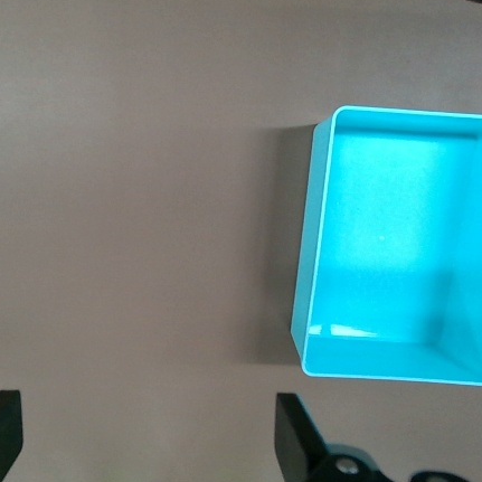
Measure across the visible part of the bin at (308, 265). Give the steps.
Physical size ≈ 32.5 cm
Edge pixels: (405, 380), (423, 111)
Apparent size = sqrt((423 - 405)^2 + (380 - 111)^2) = 270 px
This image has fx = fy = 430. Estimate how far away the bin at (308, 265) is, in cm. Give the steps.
Depth = focal length * physical size / apparent size = 430 * 32.5 / 270 = 51.8 cm
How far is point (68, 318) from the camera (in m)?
0.626
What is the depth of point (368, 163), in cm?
57.8
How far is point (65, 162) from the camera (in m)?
0.584
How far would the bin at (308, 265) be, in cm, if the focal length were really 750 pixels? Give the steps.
Depth = focal length * physical size / apparent size = 750 * 32.5 / 270 = 90.3 cm
